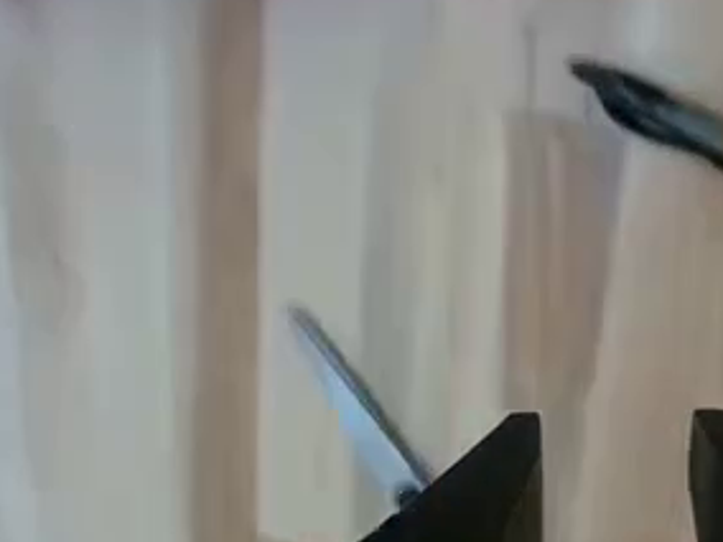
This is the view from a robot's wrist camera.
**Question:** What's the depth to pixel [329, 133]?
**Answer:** 0.287 metres from the camera.

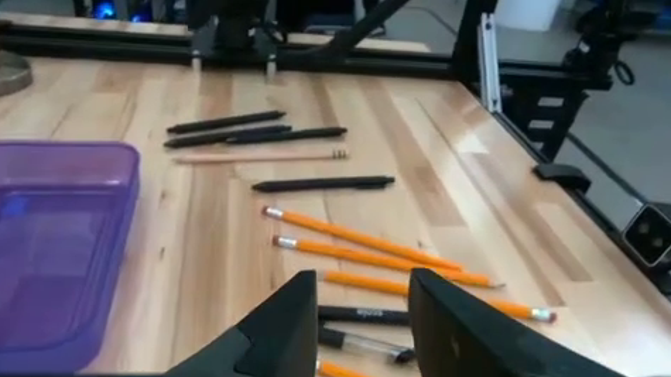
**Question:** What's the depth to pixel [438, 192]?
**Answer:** 0.473 metres from the camera.

